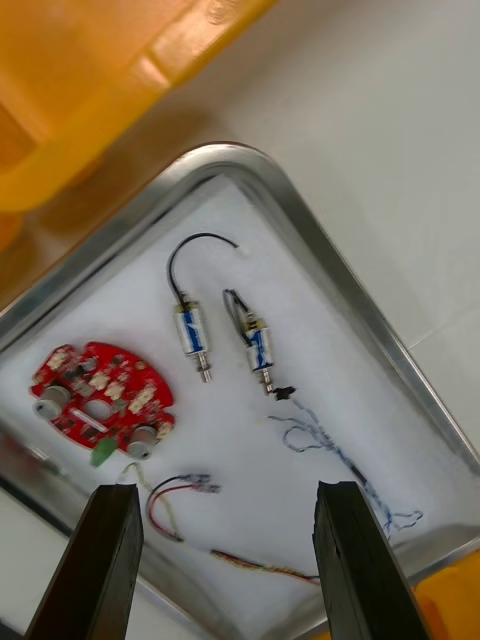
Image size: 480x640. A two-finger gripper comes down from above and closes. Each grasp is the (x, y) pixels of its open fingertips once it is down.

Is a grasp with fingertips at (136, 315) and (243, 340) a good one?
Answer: Yes

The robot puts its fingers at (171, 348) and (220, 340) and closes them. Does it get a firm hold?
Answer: Yes

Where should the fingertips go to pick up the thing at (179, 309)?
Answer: [[165, 344], [223, 336]]

